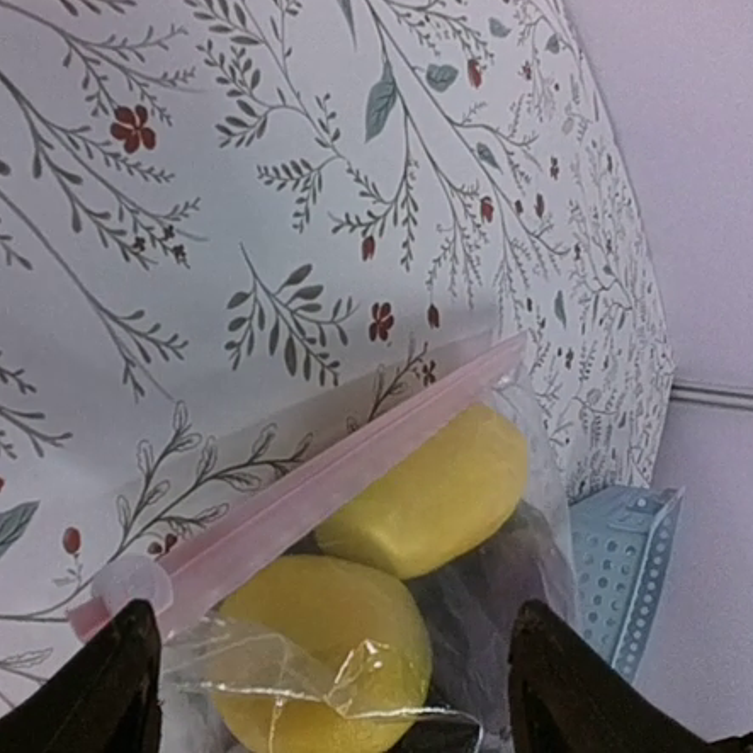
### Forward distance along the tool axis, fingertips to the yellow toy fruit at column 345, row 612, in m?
about 0.044 meters

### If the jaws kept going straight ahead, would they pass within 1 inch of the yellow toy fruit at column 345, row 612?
no

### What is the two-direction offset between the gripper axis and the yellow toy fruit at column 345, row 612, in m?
right by 0.003 meters and down by 0.049 meters

